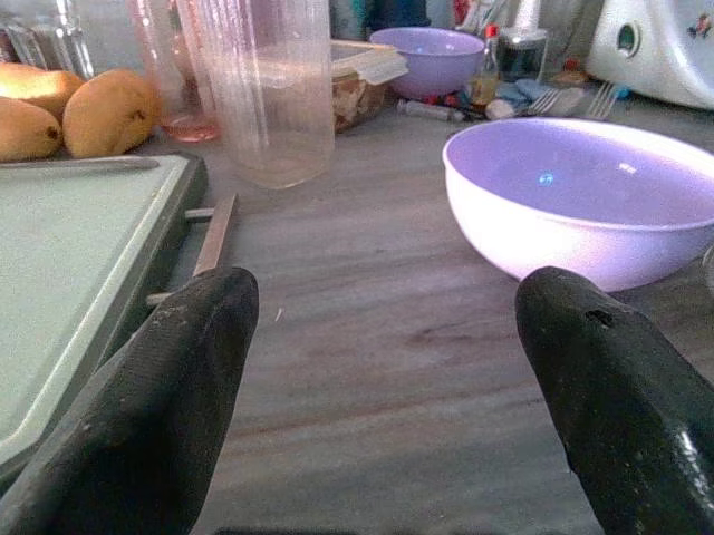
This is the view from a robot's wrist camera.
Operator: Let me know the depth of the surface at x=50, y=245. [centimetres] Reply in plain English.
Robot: Along the camera's viewing axis, the surface at x=50, y=245 is 25.1 centimetres out.
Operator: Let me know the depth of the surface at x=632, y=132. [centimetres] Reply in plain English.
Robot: Along the camera's viewing axis, the surface at x=632, y=132 is 26.6 centimetres out.
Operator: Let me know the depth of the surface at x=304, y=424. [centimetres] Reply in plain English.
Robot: Along the camera's viewing axis, the surface at x=304, y=424 is 17.6 centimetres out.
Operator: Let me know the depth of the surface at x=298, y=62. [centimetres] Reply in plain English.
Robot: Along the camera's viewing axis, the surface at x=298, y=62 is 31.4 centimetres out.
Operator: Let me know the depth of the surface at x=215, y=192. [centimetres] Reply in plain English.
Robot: Along the camera's viewing axis, the surface at x=215, y=192 is 34.8 centimetres out.
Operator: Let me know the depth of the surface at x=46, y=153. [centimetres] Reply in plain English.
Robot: Along the camera's viewing axis, the surface at x=46, y=153 is 36.7 centimetres out.
